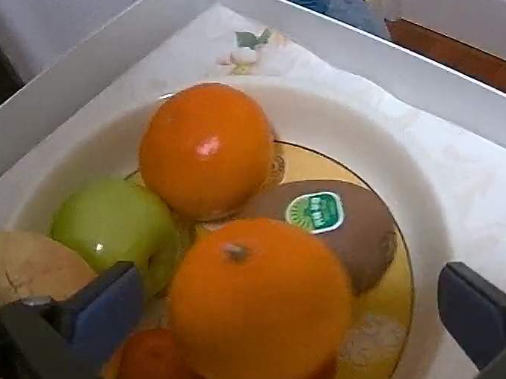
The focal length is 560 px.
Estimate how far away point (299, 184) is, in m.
0.22
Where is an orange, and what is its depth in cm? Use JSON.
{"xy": [206, 149], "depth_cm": 22.5}
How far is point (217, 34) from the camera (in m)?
0.34
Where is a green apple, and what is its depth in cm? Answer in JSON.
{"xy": [115, 220], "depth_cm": 20.7}
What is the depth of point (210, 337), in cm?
12.8
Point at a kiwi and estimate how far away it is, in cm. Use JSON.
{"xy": [352, 220], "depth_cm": 20.3}
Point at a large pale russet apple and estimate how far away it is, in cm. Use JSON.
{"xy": [3, 267], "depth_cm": 15.1}
